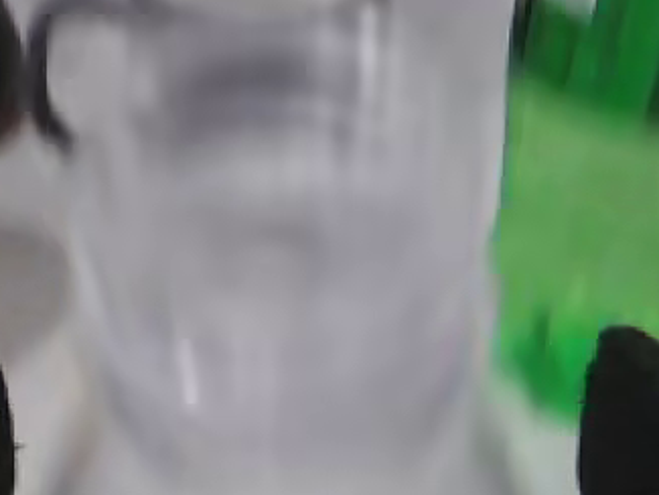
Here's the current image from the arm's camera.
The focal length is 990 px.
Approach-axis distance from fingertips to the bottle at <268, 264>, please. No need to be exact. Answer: About 17 cm, forward only.
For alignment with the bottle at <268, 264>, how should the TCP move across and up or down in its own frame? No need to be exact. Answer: It's 1 cm left and 7 cm down.
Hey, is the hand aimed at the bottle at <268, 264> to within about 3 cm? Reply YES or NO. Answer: NO.
